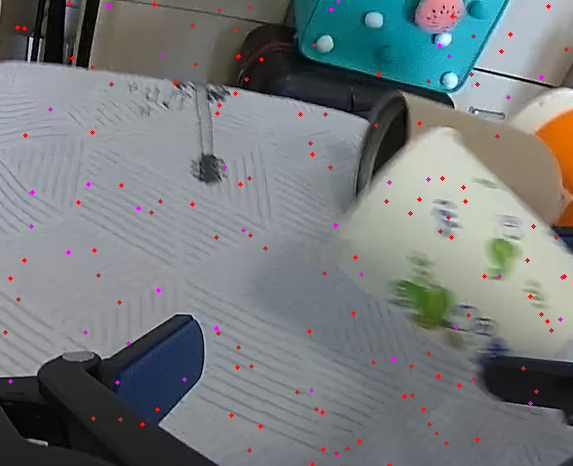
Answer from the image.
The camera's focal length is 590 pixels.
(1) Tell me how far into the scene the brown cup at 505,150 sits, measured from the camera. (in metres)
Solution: 0.30
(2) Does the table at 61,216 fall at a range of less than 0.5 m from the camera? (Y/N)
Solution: Y
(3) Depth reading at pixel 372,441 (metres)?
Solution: 0.22
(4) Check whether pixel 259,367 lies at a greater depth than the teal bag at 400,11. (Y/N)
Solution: N
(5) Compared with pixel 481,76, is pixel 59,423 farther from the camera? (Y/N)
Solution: N
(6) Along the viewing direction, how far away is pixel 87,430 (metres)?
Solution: 0.08
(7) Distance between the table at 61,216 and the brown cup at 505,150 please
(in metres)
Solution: 0.23
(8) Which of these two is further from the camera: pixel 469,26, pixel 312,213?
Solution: pixel 469,26
